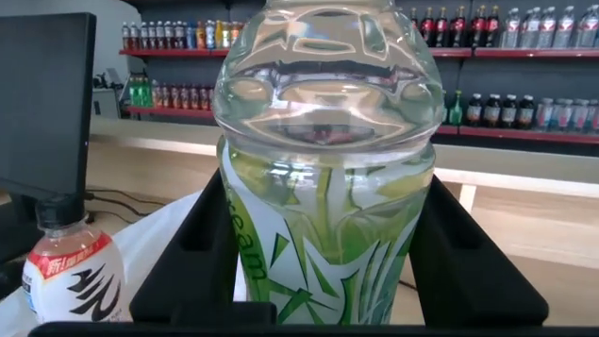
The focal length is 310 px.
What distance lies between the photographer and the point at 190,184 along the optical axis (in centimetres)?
59.3

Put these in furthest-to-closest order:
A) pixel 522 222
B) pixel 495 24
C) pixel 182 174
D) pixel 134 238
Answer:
pixel 495 24
pixel 182 174
pixel 522 222
pixel 134 238

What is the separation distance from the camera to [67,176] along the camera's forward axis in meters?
0.437

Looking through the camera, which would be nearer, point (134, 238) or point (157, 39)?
point (134, 238)

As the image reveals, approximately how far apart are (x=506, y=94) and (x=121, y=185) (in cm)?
191.7

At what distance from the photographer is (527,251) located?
0.436m

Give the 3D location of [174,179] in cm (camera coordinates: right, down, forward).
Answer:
(-24.5, 2.3, 60.1)

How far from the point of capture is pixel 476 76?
1730 mm

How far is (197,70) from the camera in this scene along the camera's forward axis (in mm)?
2109

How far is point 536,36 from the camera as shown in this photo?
1.489 meters

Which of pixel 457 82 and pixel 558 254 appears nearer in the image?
pixel 558 254

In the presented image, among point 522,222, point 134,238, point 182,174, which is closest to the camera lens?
point 134,238

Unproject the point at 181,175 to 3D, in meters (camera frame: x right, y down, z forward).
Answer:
(-0.226, 0.013, 0.591)

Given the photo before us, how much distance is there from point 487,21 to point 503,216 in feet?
4.983

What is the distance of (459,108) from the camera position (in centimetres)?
165.8

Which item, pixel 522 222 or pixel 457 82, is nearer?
pixel 522 222

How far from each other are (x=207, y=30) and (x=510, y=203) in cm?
184.0

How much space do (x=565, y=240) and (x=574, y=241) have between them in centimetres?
1.0

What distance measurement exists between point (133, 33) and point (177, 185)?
5.431 ft

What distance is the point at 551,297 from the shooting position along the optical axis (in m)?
0.371

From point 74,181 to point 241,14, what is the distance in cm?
176.9

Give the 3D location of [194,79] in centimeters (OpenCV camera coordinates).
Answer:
(-72.7, -61.5, 213.8)

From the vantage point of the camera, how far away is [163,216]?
1.030ft
